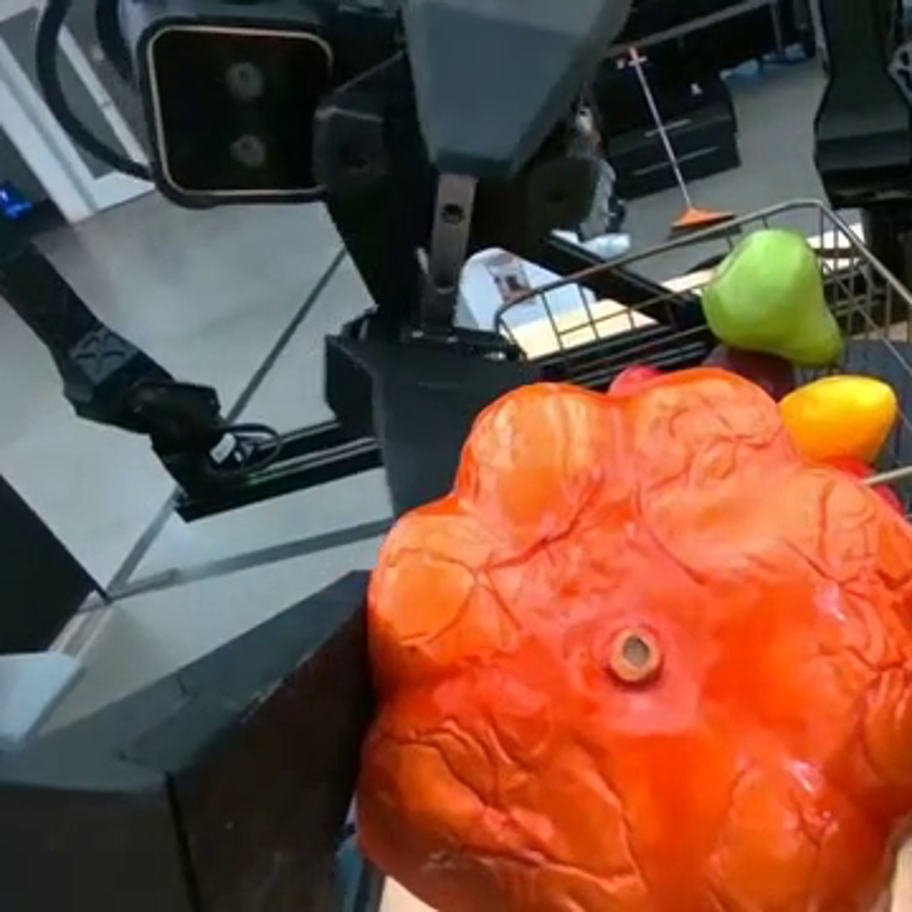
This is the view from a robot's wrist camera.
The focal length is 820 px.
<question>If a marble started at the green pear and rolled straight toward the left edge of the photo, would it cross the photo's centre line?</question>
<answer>yes</answer>
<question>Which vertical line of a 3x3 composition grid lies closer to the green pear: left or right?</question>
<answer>right</answer>
